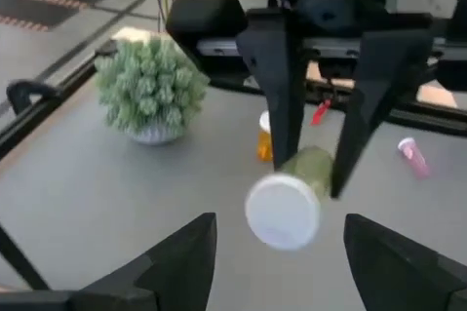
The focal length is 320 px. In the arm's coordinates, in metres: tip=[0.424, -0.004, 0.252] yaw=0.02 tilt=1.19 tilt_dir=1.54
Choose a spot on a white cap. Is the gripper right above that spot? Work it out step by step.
White cap: at (282, 208)
Where the gripper would land: (282, 226)
Error right in the picture ≈ -0.001 m
Error up in the picture ≈ 0.003 m
Picture right, in the arm's axes = (cos(yaw), sin(yaw)) = (cos(0.02), sin(0.02)) = (1.000, 0.020)
Picture up, in the arm's axes = (-sin(yaw), cos(yaw)) = (-0.020, 1.000)
Move = error right · picture right + error up · picture up = -0.001 · (1.000, 0.020) + 0.003 · (-0.020, 1.000) = (-0.001, 0.003) m
Goal = tip + move = (0.424, -0.004) + (-0.001, 0.003) = (0.423, -0.001) m
Length of the move = √((-0.001)² + 0.003²) = 0.003 m
Lined up (within 0.02 m)? 0.003 < 0.02, so yes
